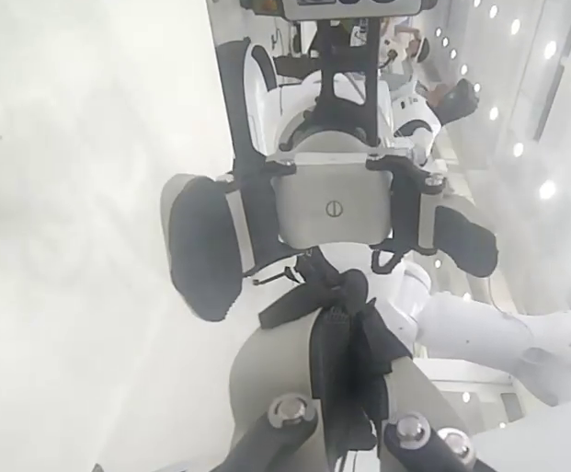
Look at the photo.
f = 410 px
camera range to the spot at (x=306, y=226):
8.4 inches
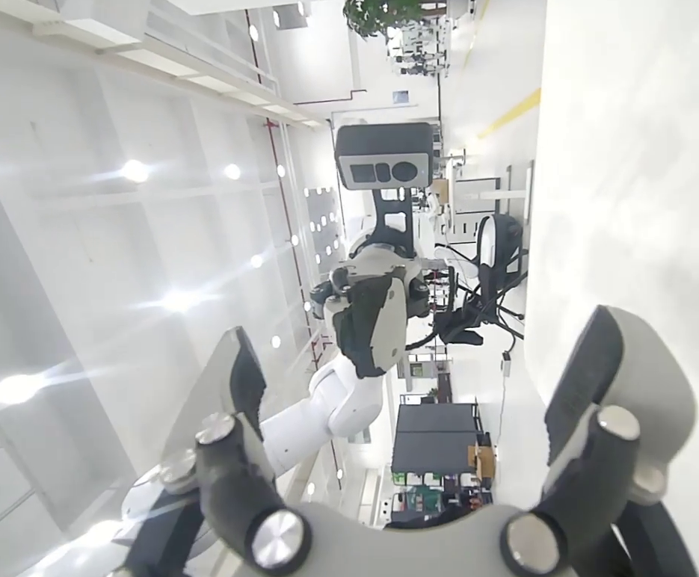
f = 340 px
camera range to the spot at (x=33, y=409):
164.7 inches
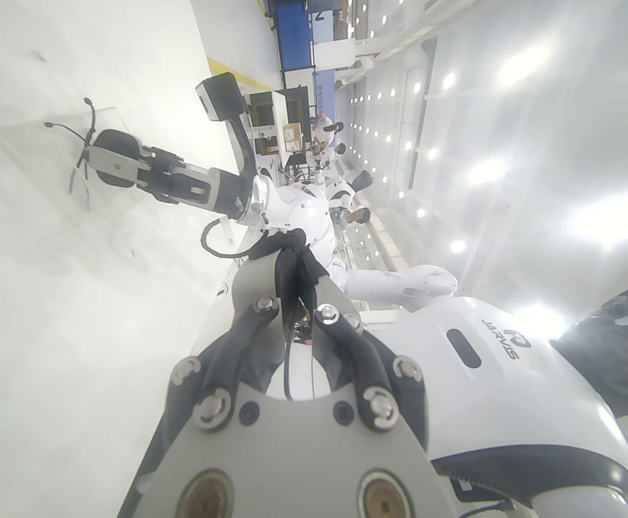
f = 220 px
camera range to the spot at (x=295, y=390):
15.5 inches
